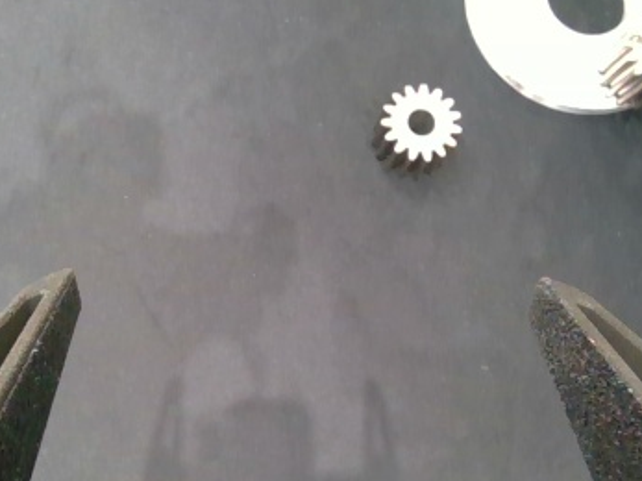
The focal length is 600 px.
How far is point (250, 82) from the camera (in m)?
0.339
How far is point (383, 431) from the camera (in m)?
0.319
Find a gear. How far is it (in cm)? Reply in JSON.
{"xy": [417, 128], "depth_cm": 32.3}
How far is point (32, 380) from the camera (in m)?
0.098
